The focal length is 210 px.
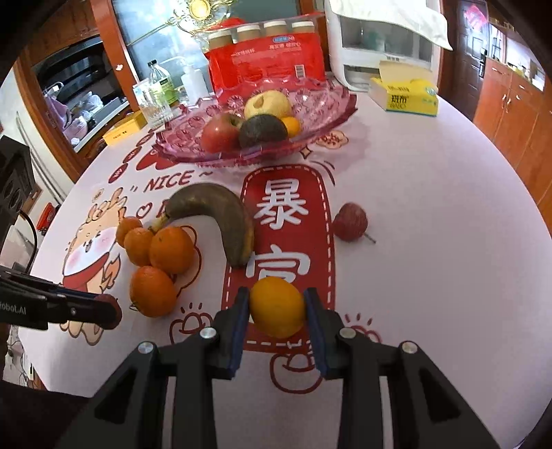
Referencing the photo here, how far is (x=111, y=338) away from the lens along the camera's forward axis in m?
0.15

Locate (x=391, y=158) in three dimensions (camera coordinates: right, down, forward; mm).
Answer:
(152, -106, 237)

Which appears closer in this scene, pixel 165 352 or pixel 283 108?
pixel 165 352

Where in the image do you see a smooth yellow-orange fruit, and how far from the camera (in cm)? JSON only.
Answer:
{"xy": [277, 305], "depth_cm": 10.3}

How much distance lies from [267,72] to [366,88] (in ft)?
0.78

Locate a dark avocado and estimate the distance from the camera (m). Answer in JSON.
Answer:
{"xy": [262, 131], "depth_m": 0.201}

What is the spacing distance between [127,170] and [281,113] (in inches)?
12.97

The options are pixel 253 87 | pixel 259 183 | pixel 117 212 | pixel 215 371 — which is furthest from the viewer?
pixel 253 87

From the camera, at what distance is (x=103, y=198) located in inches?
12.16

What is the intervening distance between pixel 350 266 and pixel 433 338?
3.86 inches

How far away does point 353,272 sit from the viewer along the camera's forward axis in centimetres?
16.4

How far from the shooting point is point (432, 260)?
154 millimetres

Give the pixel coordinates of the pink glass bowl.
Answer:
(310, 121)

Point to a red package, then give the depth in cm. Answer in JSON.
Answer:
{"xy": [267, 65], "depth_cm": 37.1}

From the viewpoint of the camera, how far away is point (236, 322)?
3.37 inches

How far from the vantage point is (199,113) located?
296 millimetres

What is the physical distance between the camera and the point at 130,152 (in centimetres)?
40.3

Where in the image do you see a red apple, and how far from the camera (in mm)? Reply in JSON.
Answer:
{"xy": [219, 133], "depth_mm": 230}

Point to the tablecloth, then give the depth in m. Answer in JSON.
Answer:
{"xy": [431, 207], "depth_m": 0.185}

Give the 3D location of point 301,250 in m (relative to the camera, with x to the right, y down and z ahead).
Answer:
(0.021, 0.011, 0.183)

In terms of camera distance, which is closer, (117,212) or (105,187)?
(117,212)

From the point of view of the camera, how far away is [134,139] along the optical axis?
0.46m

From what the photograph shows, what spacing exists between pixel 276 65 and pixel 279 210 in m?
0.41
